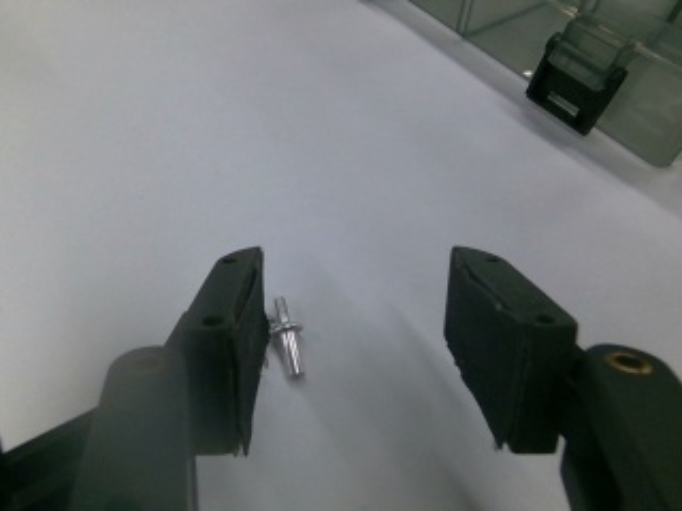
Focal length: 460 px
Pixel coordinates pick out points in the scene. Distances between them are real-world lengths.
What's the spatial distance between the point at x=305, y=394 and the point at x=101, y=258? 77 millimeters
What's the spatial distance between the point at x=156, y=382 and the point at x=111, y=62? 182 millimeters
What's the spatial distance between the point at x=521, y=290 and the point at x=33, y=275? 136 millimeters
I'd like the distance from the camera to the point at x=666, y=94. 144 millimeters
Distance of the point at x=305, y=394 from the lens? 118 millimeters
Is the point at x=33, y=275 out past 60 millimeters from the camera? yes
